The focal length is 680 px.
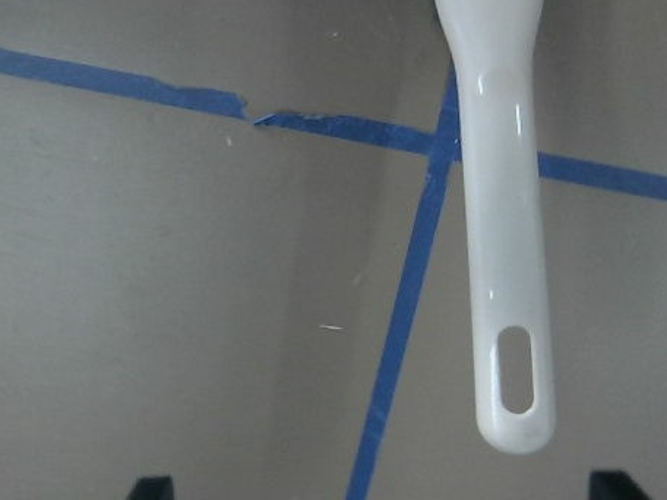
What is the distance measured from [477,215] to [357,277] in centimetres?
6.6

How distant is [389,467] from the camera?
32.6 cm

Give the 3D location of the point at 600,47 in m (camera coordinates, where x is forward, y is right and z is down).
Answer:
(0.259, 0.103, -0.078)

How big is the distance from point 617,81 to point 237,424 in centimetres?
22.5

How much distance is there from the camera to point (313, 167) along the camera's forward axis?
0.283m

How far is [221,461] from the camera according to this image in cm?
33.2

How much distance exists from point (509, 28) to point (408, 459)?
0.200m

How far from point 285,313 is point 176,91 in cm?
10.7

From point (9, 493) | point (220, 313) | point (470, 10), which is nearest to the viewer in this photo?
point (470, 10)

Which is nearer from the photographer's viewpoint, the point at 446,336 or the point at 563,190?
the point at 563,190

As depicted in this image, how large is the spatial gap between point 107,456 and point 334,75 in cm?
21.6

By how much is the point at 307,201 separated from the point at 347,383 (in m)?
0.088

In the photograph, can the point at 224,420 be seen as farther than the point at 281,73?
Yes

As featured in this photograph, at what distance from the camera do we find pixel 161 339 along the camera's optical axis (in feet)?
1.028

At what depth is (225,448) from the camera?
0.329m

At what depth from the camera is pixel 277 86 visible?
0.896ft

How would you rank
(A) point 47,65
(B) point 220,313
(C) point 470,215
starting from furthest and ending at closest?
(B) point 220,313
(A) point 47,65
(C) point 470,215

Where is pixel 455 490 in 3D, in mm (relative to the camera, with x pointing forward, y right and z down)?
(327, 59, 116)

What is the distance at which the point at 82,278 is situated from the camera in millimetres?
306

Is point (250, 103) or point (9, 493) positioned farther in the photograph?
point (9, 493)

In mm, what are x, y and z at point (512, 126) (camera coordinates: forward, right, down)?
(244, 65, -45)

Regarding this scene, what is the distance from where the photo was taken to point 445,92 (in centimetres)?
26.9

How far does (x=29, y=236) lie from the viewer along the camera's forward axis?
30.2 cm
